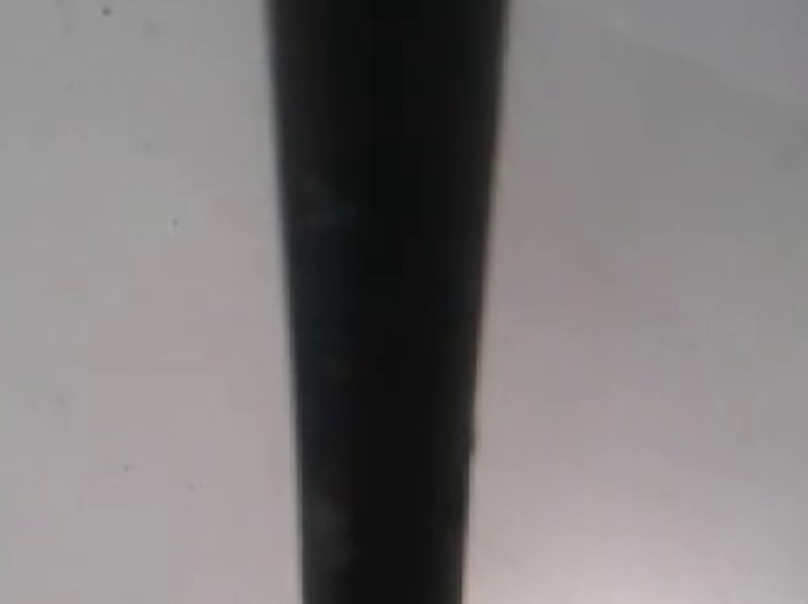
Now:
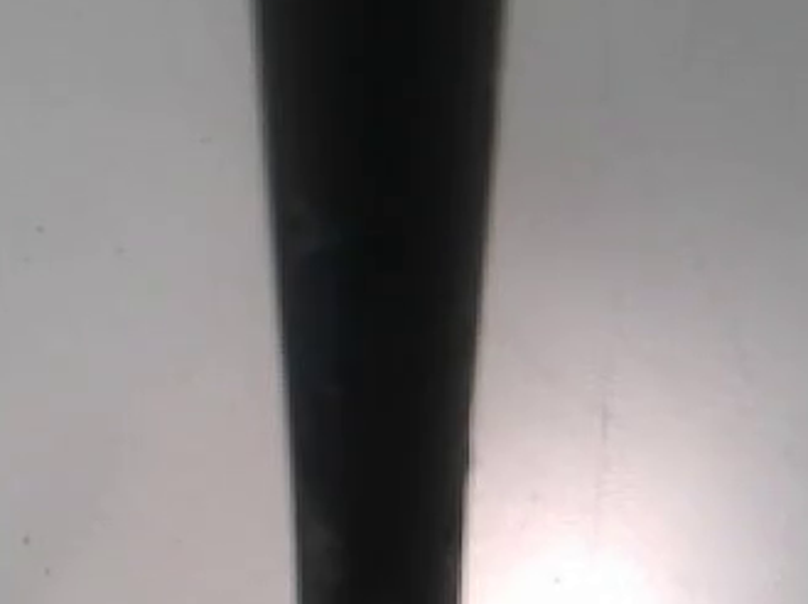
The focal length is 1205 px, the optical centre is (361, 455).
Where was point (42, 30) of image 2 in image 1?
[136, 311]
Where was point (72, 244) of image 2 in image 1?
[142, 475]
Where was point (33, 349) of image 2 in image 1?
[95, 562]
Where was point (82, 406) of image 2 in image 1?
out of view
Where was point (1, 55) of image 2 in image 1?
[98, 327]
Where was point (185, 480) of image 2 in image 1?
out of view
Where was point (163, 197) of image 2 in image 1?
[226, 441]
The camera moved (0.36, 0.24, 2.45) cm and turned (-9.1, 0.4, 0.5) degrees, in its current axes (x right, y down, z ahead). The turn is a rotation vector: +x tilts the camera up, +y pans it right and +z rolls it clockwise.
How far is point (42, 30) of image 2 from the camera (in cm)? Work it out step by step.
Match in image 1: (136, 311)
Lens distortion: small
With the camera's turn undone = (136, 311) rotated by (9.1, -0.4, -0.5) degrees = (118, 113)
Shift in y = 113 - 30 = 83 px
Pixels from centre = 113 - 455 = -342 px
Depth = (focal length × move down - pixels from centre × move ahead) / shift = (1205 × 0.24 - (-342) × 2.45) / 83 = (289.2 - (-837.9)) / 83 = 1127.1 / 83 = 13.6 cm
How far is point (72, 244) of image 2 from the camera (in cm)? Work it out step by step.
Match in image 1: (142, 475)
Lens distortion: small
With the camera's turn undone = (142, 475) rotated by (9.1, -0.4, -0.5) degrees = (130, 284)
Shift in x = 130 - 72 = 58 px
Pixels from centre = 130 - 361 = -231 px
Depth = (focal length × move right - pixels from centre × move ahead) / shift = (1205 × 0.36 - (-231) × 2.45) / 58 = (433.8 - (-565.95)) / 58 = 999.75 / 58 = 17.2 cm
